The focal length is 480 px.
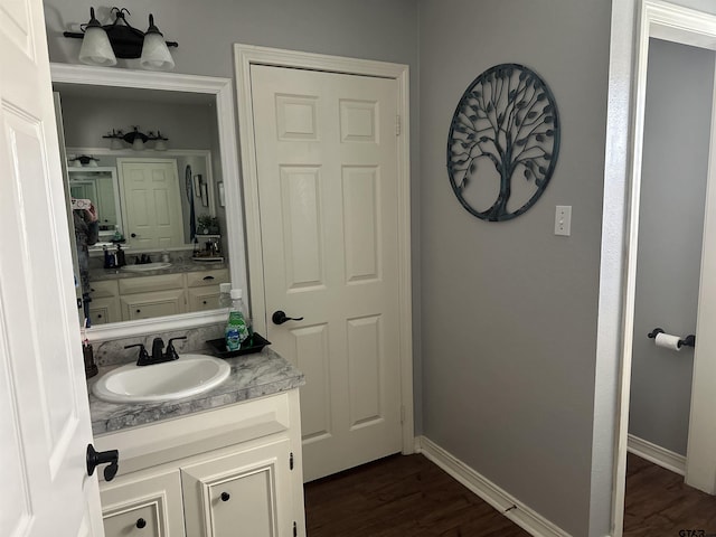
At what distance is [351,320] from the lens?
8.12 feet

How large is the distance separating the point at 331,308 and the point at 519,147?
3.75 ft

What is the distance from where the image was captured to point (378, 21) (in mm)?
2332

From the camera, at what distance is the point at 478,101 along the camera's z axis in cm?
211

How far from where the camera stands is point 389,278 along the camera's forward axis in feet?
8.32

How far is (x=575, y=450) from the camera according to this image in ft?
6.00

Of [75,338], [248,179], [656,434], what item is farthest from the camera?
[656,434]

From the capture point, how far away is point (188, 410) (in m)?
1.50

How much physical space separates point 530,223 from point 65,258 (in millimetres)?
1600

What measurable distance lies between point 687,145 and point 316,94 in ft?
5.80

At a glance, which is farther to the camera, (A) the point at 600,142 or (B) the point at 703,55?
(B) the point at 703,55

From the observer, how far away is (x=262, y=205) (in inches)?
84.9

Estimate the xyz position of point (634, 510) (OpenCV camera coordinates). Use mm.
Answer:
(1206, 1055, 2094)

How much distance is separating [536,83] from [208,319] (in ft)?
5.34

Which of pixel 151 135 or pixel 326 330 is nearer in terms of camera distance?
pixel 151 135

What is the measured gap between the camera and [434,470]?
8.27ft

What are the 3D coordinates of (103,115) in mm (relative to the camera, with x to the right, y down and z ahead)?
(-967, -580, 1827)

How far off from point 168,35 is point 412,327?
178cm

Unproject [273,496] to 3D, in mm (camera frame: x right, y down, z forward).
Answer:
(-286, 771, 1628)

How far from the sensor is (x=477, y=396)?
7.54ft

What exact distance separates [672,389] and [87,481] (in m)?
2.57

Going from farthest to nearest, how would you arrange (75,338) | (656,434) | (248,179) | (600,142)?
(656,434)
(248,179)
(600,142)
(75,338)

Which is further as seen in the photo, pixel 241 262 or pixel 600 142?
pixel 241 262
